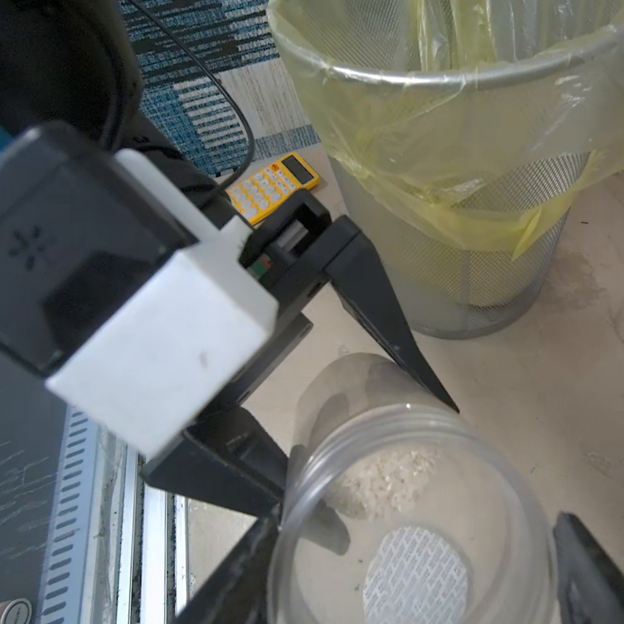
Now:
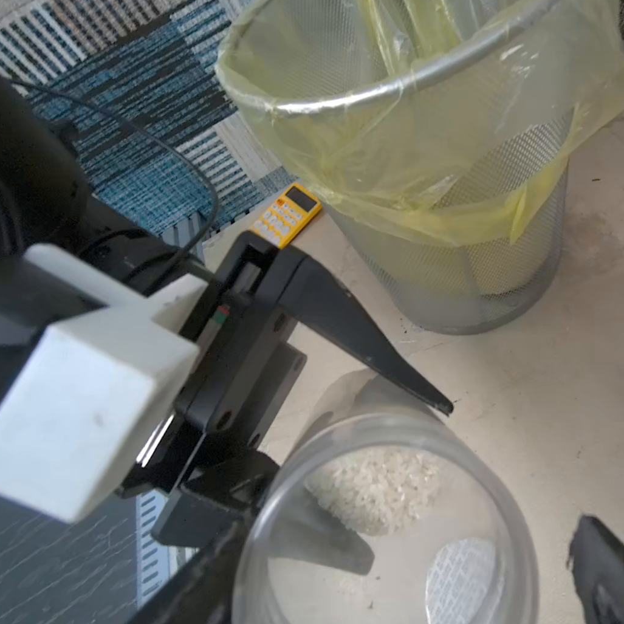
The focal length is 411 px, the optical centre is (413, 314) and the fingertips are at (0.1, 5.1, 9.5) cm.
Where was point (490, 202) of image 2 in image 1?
[505, 215]
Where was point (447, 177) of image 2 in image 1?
[476, 180]
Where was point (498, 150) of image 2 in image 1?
[526, 168]
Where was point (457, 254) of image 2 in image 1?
[460, 257]
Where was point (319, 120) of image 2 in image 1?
[374, 91]
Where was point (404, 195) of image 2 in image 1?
[431, 187]
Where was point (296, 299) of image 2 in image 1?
[342, 271]
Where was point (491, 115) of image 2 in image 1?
[531, 133]
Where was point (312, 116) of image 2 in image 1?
[367, 86]
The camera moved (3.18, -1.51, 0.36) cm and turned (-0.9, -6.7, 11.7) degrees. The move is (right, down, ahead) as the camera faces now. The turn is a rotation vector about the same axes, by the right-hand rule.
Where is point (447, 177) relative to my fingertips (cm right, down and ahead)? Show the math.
Match in image 1: (476, 180)
Lens distortion: small
With the camera's turn undone = (476, 180) rotated by (0.9, 6.7, -11.7) degrees = (496, 155)
Shift in x = 496 - 447 = 49 px
Pixels from centre = 496 - 413 = 83 px
Depth = (focal length * move right - pixels from centre * move ahead) / shift = (411 * 3.18 - 83 * 0.36) / 49 = (1306.98 - 29.88) / 49 = 1277.1 / 49 = 26.1 cm
Right of the camera: about 2.2 cm
Down from the camera: about -8.2 cm
Offset = (right, down, depth) - fingertips = (2.2, -8.2, 26.1) - (0.1, 5.1, 9.5) = (2.1, -13.3, 16.6) cm
Is that point where the fingertips would close? no
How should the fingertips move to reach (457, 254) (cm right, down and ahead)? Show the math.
Match in image 1: (460, 257)
Lens distortion: small
With the camera's turn undone = (460, 257) rotated by (0.9, 6.7, -11.7) degrees = (496, 236)
Shift in x = 496 - 457 = 39 px
Pixels from centre = 496 - 413 = 83 px
Depth = (focal length * move right - pixels from centre * move ahead) / shift = (411 * 3.18 - 83 * 0.36) / 39 = (1306.98 - 29.88) / 39 = 1277.1 / 39 = 32.7 cm
Right of the camera: about 3.6 cm
Down from the camera: about -4.5 cm
Offset = (right, down, depth) - fingertips = (3.6, -4.5, 32.7) - (0.1, 5.1, 9.5) = (3.5, -9.6, 23.2) cm
Is that point where the fingertips would close? no
